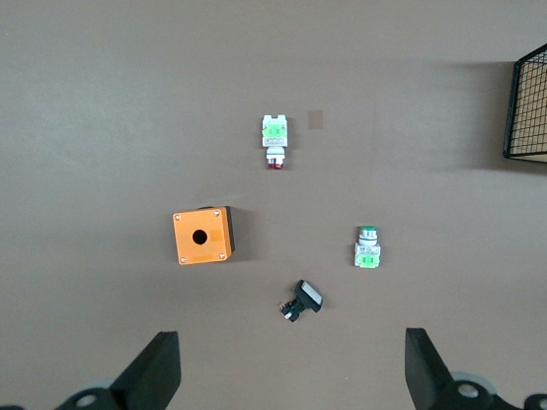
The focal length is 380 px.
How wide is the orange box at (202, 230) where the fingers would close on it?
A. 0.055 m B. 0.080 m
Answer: B. 0.080 m
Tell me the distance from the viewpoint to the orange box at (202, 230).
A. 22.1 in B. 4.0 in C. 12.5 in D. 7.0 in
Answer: A. 22.1 in
